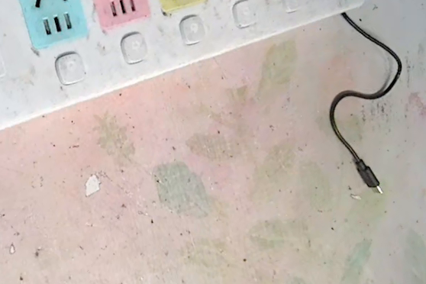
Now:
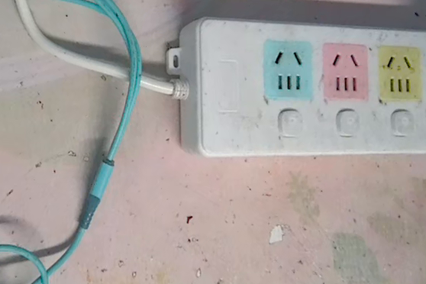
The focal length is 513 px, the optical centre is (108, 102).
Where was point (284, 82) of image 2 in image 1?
[52, 26]
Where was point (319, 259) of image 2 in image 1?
[143, 197]
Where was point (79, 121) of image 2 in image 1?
out of view
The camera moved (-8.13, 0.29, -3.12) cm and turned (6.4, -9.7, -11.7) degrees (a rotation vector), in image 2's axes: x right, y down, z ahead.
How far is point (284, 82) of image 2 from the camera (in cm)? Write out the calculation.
In image 1: (52, 26)
Lens distortion: small, but non-square pixels can throw off triangulation
Depth: about 31.2 cm
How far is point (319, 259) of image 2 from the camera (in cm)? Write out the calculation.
In image 1: (143, 197)
Lens distortion: small, but non-square pixels can throw off triangulation
Depth: about 34.6 cm
